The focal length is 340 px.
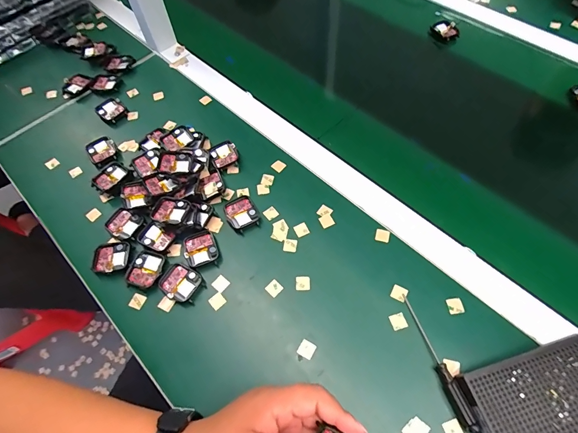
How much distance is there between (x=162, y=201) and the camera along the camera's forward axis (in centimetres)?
42.3

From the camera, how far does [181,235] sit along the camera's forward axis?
419 mm

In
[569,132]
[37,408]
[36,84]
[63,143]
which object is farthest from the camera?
[569,132]

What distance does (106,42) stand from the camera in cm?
60.0

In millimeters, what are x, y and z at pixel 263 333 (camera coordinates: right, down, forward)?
(-27, 125, 369)

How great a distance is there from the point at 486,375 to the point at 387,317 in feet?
0.330

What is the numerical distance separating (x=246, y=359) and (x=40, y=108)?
1.660ft

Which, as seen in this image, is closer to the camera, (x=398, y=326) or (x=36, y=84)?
(x=398, y=326)

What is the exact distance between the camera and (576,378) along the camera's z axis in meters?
0.317

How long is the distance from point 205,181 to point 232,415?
0.915ft

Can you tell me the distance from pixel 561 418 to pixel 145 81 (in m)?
0.683

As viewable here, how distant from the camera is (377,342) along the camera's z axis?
355mm

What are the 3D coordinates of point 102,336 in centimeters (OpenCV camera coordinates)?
(-58.9, 38.0, 108.3)

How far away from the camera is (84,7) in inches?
25.87

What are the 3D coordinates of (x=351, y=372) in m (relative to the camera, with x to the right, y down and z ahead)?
(0.063, 0.157, 0.345)

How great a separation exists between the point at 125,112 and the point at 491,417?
1.947ft

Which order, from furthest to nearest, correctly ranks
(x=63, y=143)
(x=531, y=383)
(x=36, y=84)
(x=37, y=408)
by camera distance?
(x=36, y=84)
(x=63, y=143)
(x=531, y=383)
(x=37, y=408)

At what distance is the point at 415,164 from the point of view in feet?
1.509

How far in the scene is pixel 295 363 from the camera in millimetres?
349

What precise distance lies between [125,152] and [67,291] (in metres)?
0.470

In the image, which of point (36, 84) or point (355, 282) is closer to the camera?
point (355, 282)

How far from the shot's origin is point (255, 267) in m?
0.402
